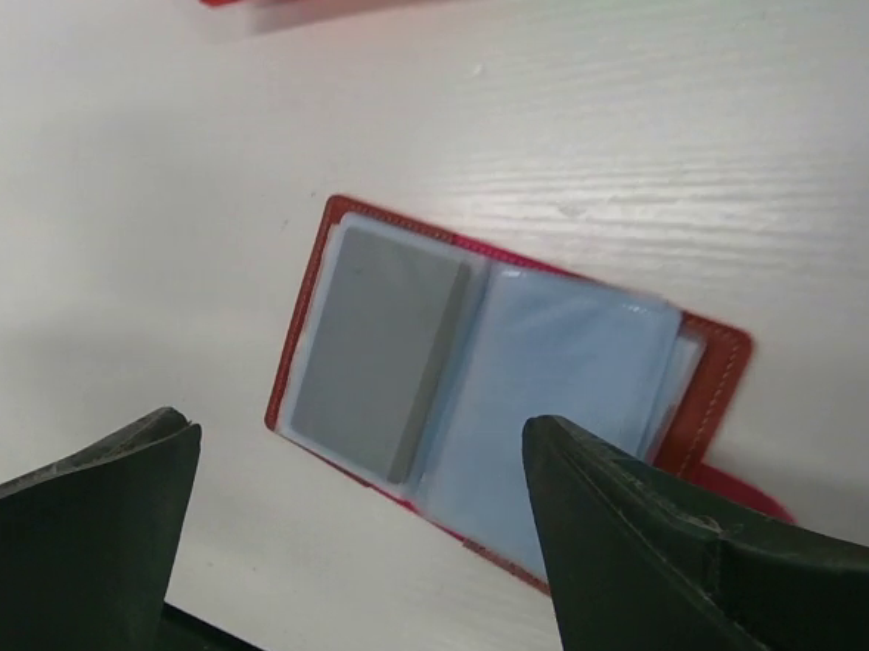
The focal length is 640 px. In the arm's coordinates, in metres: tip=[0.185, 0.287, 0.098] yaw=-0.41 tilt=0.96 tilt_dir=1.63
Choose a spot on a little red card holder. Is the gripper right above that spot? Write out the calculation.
Little red card holder: at (453, 340)
Where the gripper would land: (485, 397)
Error right in the image ≈ -0.012 m
Error up in the image ≈ 0.019 m
Image right, in the arm's axes = (cos(yaw), sin(yaw)) = (cos(-0.41), sin(-0.41)) = (0.917, -0.399)
Image up, in the arm's axes = (-sin(yaw), cos(yaw)) = (0.399, 0.917)
Move = error right * image right + error up * image up = -0.012 * (0.917, -0.399) + 0.019 * (0.399, 0.917) = (-0.003, 0.022) m
New position = tip + move = (0.185, 0.287) + (-0.003, 0.022) = (0.182, 0.309) m
Length of the move = sqrt((-0.003)^2 + 0.022^2) = 0.022 m
Lined up (within 0.02 m)? 0.022 >= 0.02, so no
